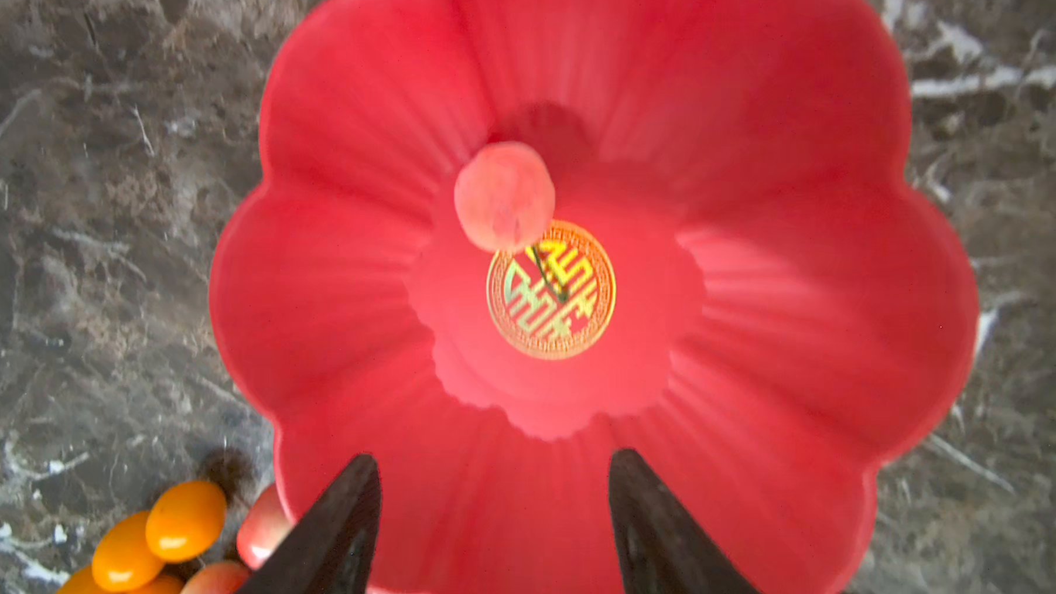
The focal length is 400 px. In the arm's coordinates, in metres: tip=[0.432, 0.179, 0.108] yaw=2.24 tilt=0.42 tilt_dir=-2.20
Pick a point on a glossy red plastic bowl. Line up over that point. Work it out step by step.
Glossy red plastic bowl: pixel (704, 92)
Spot straight below the gripper: (520, 352)
Gap right in the image ≈ 0.070 m
Gap up in the image ≈ 0.103 m
Image right, in the arm's axes = (cos(yaw), sin(yaw)) = (cos(2.24), sin(2.24)) = (-0.620, 0.784)
Image up, in the arm's axes = (-sin(yaw), cos(yaw)) = (-0.784, -0.620)
Move = gap right × image right + gap up × image up = 0.070 × (-0.620, 0.784) + 0.103 × (-0.784, -0.620) = (-0.124, -0.009) m
New position = tip + move = (0.432, 0.179) + (-0.124, -0.009) = (0.308, 0.170) m
Distance to move = √((-0.124)² + (-0.009)²) = 0.124 m
Lined up before the move (within 0.02 m)? 0.124 ≥ 0.02, so no
